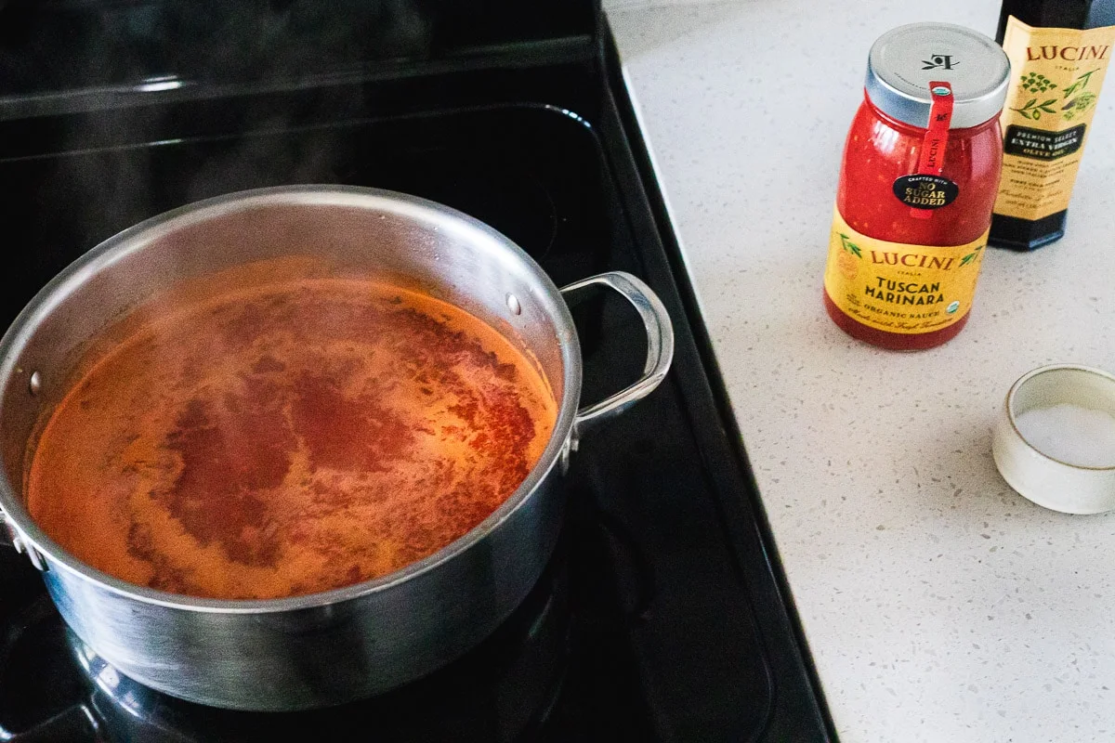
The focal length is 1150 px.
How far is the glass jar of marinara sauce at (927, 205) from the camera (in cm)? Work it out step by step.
Endpoints: (950, 24), (884, 347)
Actual span ≈ 22.2 cm
Apparent span = √((950 − 884)² + (347 − 24)²) = 330 px
Distance from the camera = focal length × actual span / apparent span = 1150 × 22.2 / 330 = 77.4 cm
